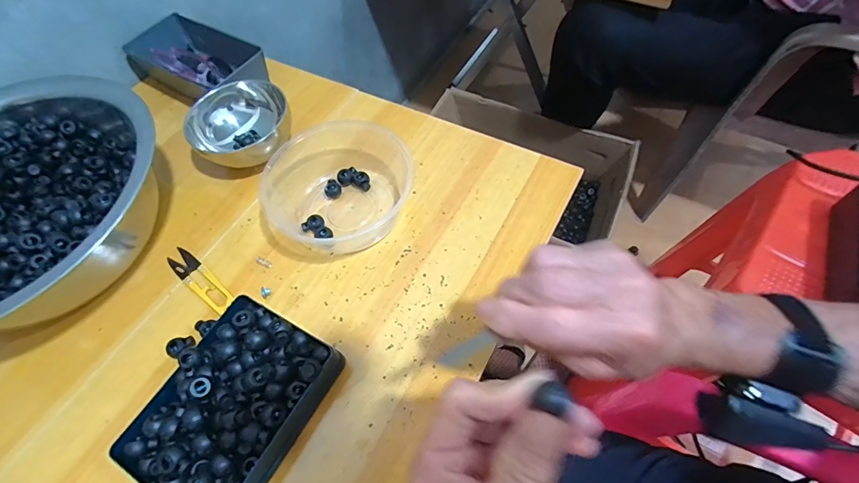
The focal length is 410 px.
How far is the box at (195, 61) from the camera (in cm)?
53.5
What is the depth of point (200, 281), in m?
0.394
